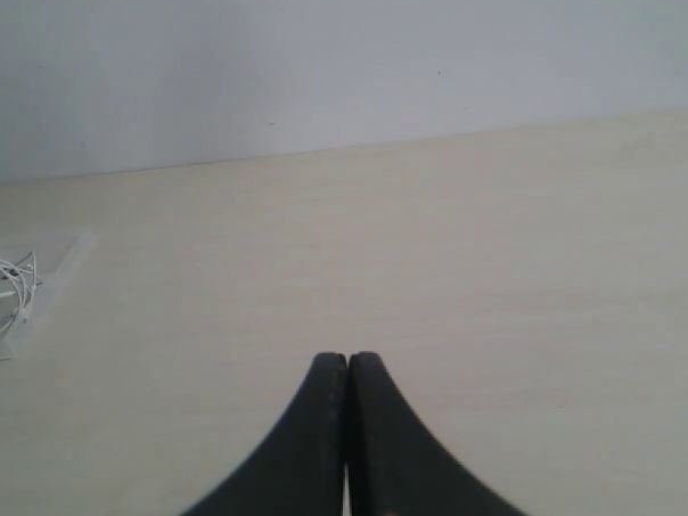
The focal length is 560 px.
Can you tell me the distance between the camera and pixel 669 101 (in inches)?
26.16

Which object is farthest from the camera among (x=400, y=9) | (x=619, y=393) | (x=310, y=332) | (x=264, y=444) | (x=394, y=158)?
(x=394, y=158)

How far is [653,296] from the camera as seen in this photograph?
16.24 inches

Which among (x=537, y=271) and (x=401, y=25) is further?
(x=401, y=25)

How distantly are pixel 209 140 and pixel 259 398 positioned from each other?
0.426 meters

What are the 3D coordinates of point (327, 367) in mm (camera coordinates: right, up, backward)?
(-3, -21, -109)

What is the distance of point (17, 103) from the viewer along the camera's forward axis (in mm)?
691

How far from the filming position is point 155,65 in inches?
25.91

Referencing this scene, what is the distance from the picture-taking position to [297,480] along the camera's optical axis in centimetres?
7.3

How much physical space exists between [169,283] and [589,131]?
50.6 cm

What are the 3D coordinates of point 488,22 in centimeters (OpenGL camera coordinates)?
(15.9, 26.1, -61.6)

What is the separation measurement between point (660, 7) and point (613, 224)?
28.3 cm

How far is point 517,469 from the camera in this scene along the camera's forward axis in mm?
311

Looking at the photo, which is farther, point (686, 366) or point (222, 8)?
point (222, 8)

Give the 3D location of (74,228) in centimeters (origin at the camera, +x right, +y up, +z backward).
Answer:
(-29.5, 3.3, -62.0)

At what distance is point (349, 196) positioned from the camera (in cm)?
60.4

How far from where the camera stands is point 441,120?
0.684 m

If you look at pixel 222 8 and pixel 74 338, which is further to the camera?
pixel 222 8

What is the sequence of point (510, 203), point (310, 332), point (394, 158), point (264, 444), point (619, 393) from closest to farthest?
1. point (264, 444)
2. point (619, 393)
3. point (310, 332)
4. point (510, 203)
5. point (394, 158)

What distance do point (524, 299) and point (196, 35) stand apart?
1.529 ft

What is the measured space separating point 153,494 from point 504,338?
0.243m

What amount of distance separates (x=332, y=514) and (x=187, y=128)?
0.692 meters

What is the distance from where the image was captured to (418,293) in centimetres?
45.0
